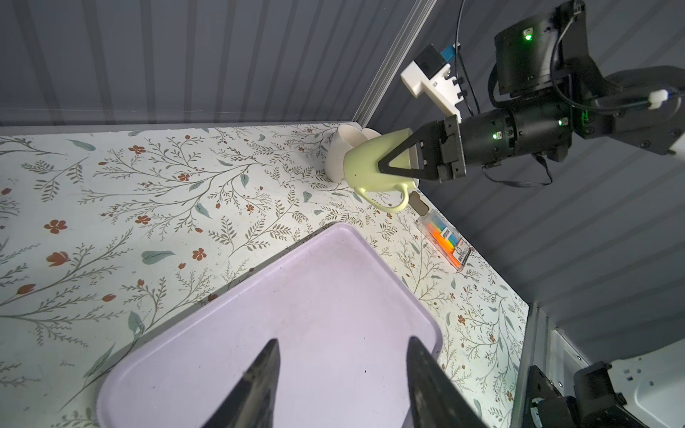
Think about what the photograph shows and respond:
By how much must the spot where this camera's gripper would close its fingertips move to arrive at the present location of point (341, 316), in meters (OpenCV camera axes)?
(0.000, 0.092, 0.265)

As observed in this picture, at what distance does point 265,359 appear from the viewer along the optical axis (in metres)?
0.080

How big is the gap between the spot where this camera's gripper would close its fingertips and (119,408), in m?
0.248

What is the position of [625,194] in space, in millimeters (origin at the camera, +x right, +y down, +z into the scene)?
(577, -38, 490)

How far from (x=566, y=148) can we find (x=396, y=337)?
1.043 ft

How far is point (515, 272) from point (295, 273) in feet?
2.031

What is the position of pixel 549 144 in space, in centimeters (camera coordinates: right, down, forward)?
(22.3, -7.0, 25.8)

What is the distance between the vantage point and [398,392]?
33.1cm

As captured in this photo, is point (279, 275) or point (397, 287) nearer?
point (279, 275)

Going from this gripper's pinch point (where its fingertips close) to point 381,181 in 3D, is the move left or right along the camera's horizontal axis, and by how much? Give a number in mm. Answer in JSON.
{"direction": "right", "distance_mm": 57}

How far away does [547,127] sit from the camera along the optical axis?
0.250 metres

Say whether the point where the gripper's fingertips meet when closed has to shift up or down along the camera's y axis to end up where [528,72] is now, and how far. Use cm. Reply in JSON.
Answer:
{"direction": "up", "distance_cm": 18.3}

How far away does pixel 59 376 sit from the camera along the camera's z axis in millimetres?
205

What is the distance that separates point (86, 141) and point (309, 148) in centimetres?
38.0

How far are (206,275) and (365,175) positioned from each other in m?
0.249

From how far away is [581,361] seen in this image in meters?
0.581

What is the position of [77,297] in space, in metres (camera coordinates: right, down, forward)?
(-0.265, 0.077, 0.239)

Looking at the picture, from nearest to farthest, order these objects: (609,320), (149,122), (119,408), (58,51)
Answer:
(119,408) < (58,51) < (149,122) < (609,320)

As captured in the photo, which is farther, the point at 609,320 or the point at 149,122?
the point at 609,320

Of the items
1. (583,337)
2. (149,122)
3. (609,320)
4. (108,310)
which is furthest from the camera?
(583,337)

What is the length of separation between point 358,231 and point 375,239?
1.96 inches

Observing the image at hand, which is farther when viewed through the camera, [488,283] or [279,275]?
[488,283]

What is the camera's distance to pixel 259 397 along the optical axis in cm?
7.1

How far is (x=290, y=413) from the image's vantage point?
0.262 m

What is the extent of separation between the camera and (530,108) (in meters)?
0.254

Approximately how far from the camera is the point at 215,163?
0.421 m

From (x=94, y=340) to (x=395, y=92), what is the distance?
2.661ft
